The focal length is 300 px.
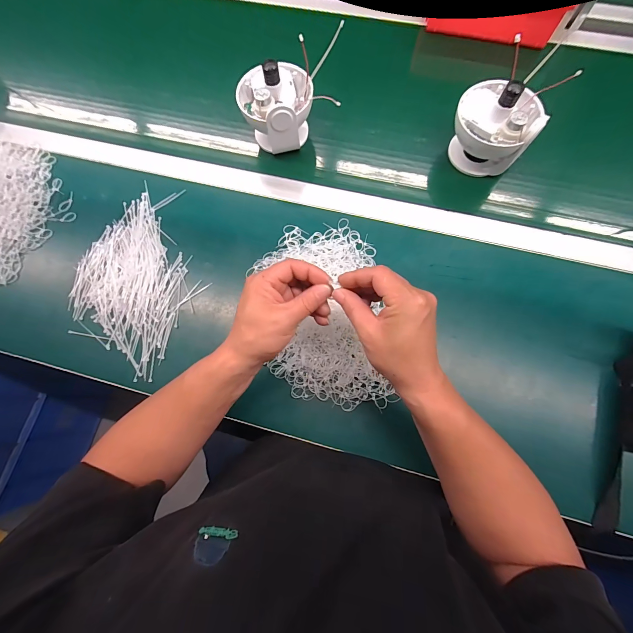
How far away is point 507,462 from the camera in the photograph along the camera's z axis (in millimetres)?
286

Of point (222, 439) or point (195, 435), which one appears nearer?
point (195, 435)

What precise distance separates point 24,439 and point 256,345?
3.228 ft

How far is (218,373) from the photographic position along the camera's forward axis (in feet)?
1.02

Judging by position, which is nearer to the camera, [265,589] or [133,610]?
[133,610]

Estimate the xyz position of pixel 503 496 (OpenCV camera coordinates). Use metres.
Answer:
(0.169, 0.163, 0.273)

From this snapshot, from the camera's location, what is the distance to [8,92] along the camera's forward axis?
26.33 inches

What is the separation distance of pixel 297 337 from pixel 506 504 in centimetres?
28.1

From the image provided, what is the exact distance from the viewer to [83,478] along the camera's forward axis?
1.005ft

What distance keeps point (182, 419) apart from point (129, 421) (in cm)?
6.9

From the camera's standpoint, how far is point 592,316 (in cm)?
42.3

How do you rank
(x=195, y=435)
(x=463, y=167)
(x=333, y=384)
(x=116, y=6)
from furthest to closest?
1. (x=116, y=6)
2. (x=463, y=167)
3. (x=333, y=384)
4. (x=195, y=435)

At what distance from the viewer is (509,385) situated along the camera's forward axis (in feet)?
1.33

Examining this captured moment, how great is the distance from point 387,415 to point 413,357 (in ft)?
0.54

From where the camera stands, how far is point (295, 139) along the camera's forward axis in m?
0.48

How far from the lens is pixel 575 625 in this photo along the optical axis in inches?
8.44

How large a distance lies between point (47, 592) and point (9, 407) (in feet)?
2.95

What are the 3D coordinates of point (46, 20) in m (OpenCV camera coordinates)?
(-0.607, -0.666, 0.681)

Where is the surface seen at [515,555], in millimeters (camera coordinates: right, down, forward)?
(173, 207, 263)

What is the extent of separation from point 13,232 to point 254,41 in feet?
2.48

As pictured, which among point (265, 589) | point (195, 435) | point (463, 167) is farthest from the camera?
point (463, 167)

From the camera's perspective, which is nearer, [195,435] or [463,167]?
[195,435]

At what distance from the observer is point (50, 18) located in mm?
684
